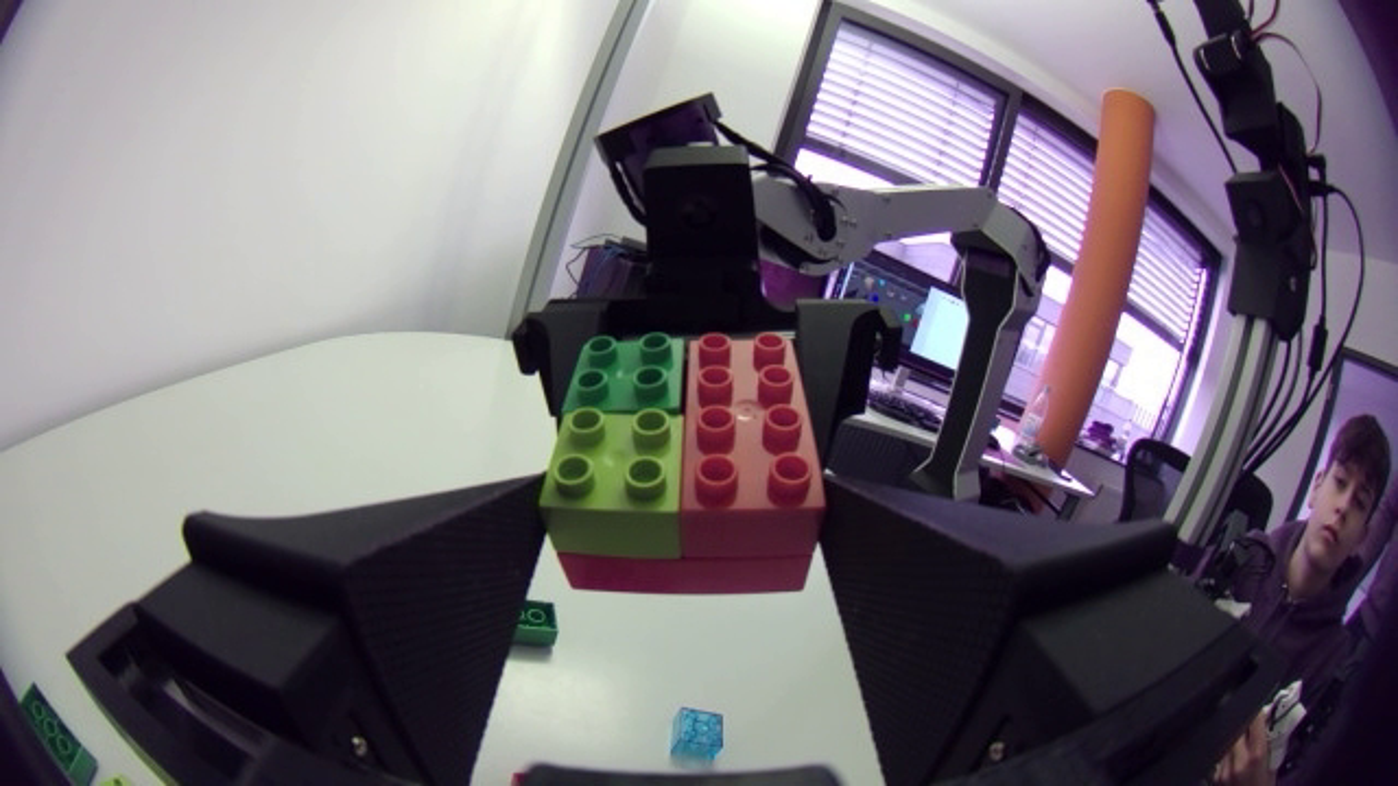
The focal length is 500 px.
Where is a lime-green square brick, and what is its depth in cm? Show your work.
Location: (608, 501)
Opposite edges: (547, 479), (681, 484)
Size in the image = sqrt((681 - 547)^2 + (484 - 479)^2) = 134 px
True size ≈ 3.0 cm
Distance = focal length * true size / size in the image = 500 * 3.0 / 134 = 11.2 cm
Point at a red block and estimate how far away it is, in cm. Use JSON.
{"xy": [750, 492], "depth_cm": 10.7}
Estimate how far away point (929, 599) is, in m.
0.061
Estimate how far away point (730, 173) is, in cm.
18.2
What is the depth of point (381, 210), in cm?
74.9
